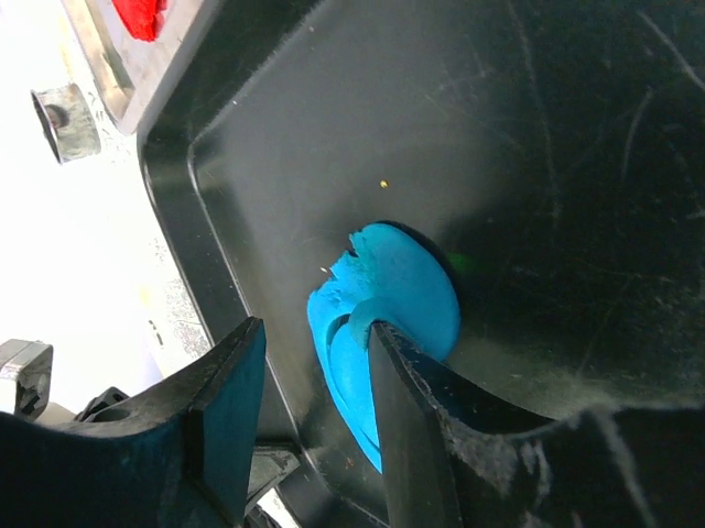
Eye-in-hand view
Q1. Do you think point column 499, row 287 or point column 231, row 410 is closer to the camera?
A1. Point column 231, row 410

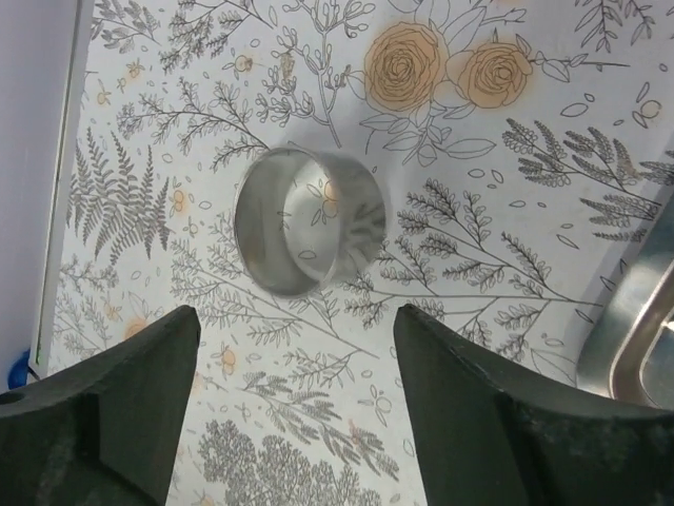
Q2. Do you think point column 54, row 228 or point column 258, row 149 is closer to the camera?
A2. Point column 258, row 149

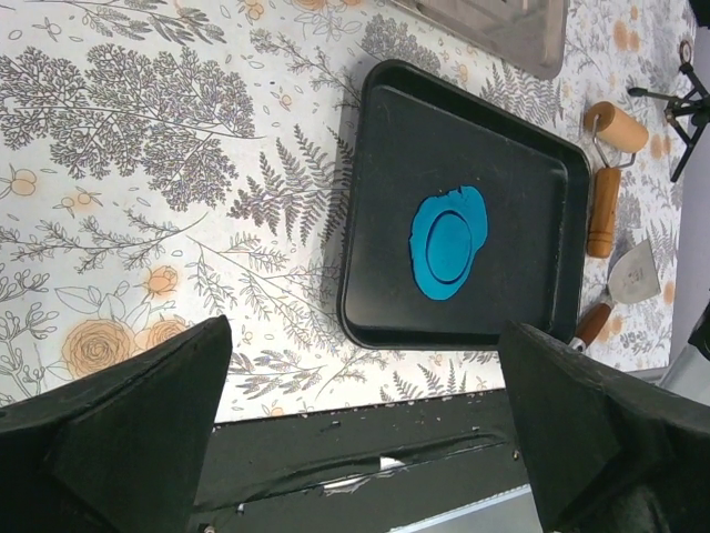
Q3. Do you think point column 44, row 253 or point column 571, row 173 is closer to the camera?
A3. Point column 44, row 253

